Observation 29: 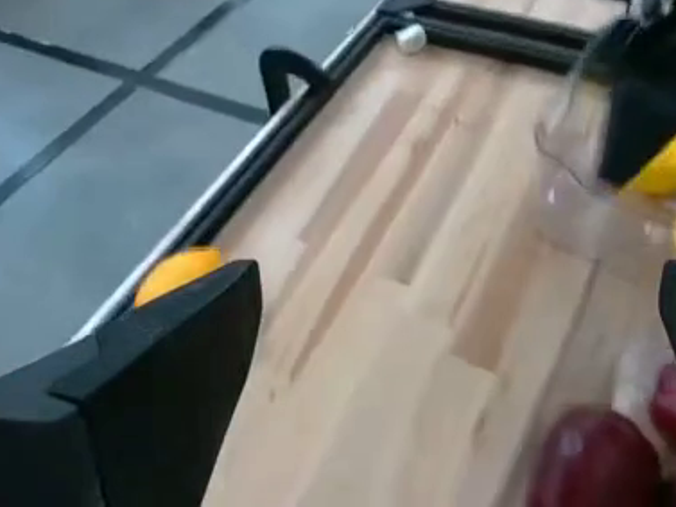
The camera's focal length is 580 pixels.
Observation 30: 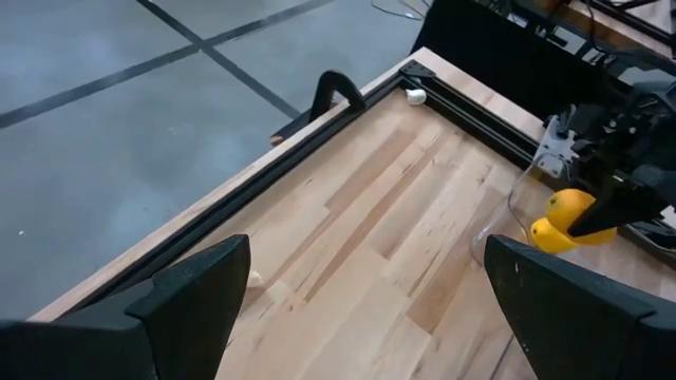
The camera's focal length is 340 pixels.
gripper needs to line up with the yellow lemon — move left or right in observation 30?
right
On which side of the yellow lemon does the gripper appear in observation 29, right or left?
right
